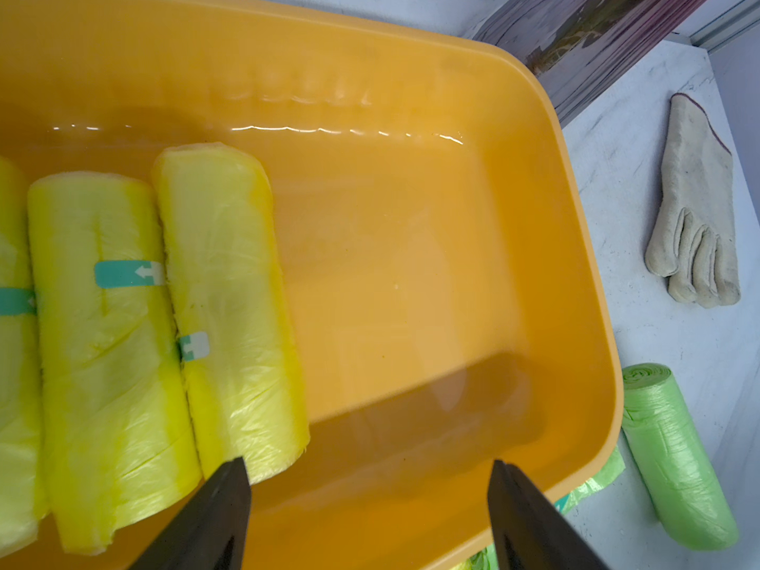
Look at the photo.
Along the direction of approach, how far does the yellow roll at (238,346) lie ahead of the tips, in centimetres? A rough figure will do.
That'd be 6 cm.
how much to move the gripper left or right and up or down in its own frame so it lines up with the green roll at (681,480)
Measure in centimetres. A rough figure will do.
It's 24 cm right and 17 cm down.
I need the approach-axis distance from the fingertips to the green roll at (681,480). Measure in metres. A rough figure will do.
Around 0.12 m to go.
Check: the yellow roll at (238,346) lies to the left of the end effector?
yes
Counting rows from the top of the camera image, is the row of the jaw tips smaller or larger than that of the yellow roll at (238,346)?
The row number is larger for the jaw tips.
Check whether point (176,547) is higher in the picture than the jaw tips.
No.
